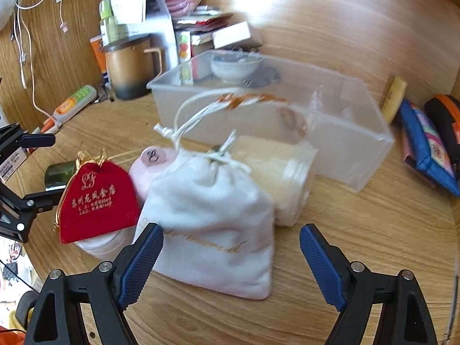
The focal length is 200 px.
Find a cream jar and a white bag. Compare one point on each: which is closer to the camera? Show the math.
Cream jar: pixel (284, 174), depth ≈ 12.6 cm
White bag: pixel (214, 228), depth ≈ 10.5 cm
Depths: 10.5 < 12.6
Answer: white bag
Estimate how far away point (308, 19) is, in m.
0.257
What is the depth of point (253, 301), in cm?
12.2
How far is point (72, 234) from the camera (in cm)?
11.1
